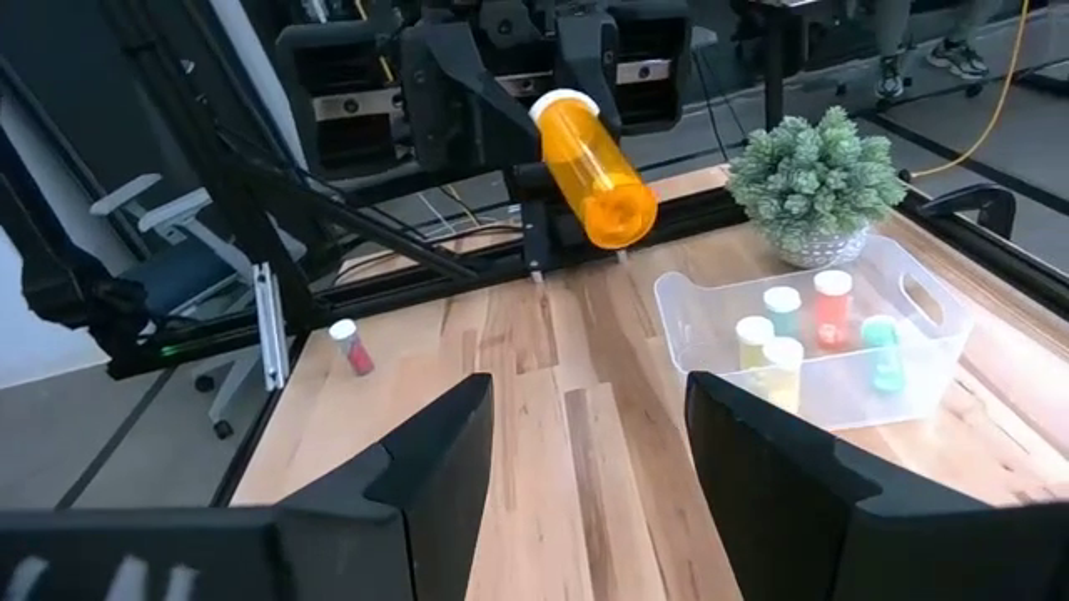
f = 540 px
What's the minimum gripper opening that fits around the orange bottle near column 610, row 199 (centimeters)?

2.2 centimeters

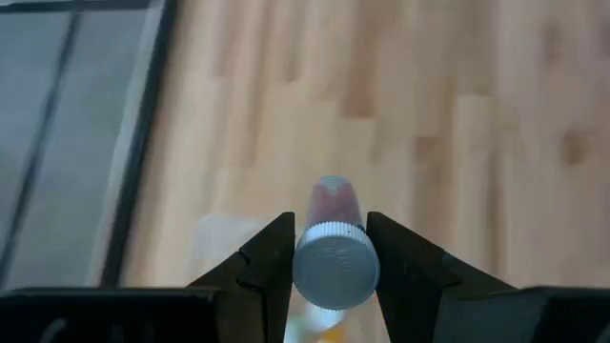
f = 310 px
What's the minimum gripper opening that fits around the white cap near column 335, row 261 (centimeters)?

2.4 centimeters

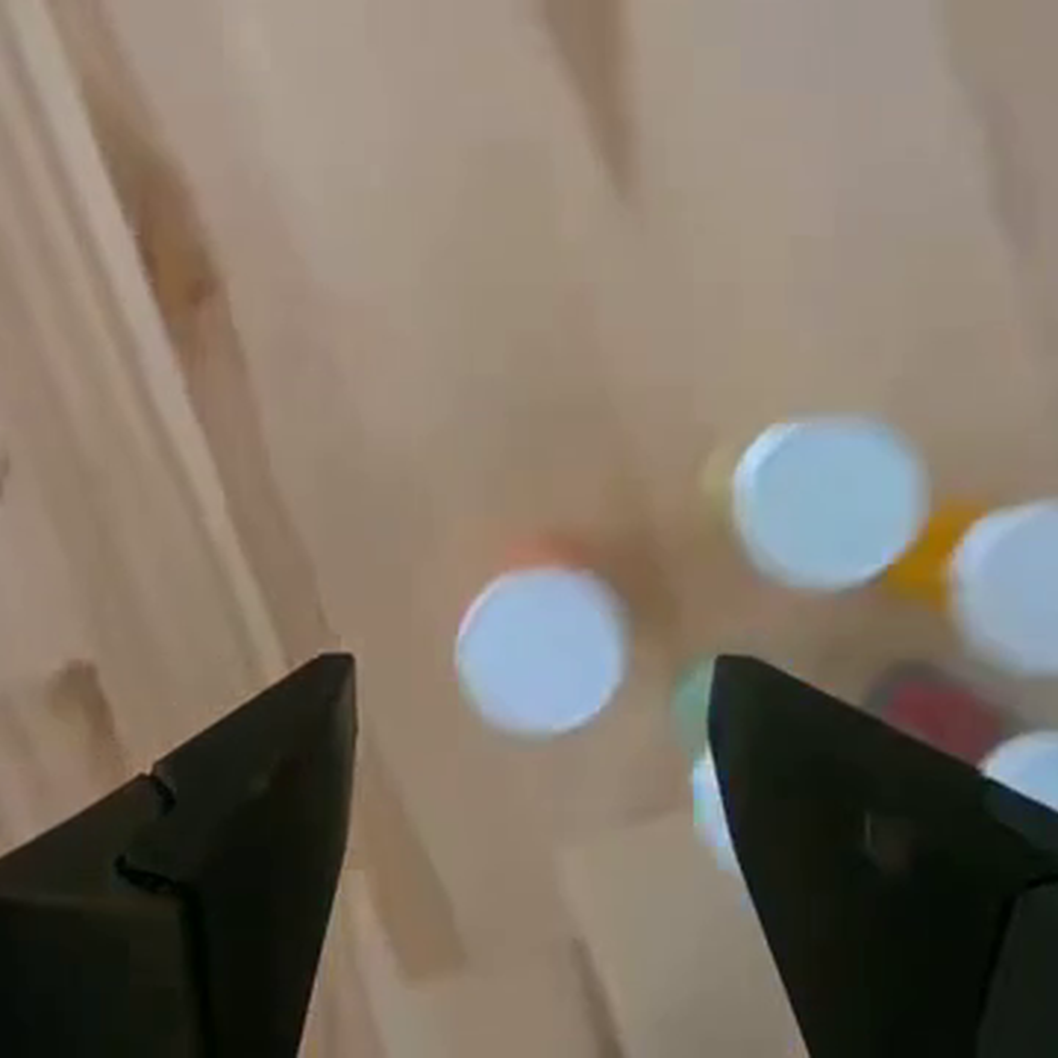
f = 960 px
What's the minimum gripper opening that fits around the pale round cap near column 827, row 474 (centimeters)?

3.0 centimeters

